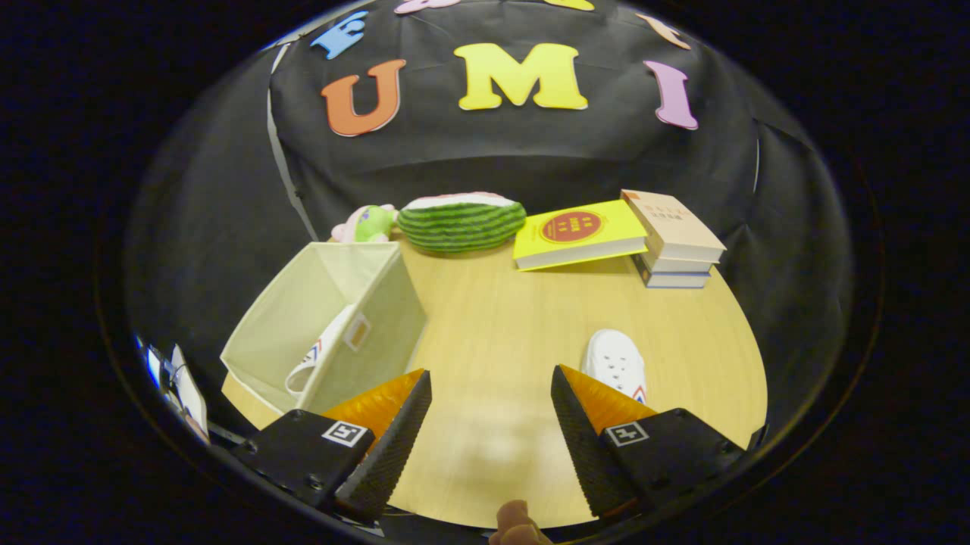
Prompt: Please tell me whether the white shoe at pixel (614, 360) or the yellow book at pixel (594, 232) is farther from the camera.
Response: The yellow book, by depth.

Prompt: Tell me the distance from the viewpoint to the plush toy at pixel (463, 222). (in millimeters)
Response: The camera is 478 mm from the plush toy at pixel (463, 222).

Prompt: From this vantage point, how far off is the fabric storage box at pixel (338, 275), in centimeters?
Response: I'd say 37.8 cm.

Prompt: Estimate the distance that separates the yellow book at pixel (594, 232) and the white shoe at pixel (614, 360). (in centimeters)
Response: It comes to 29.5 cm.

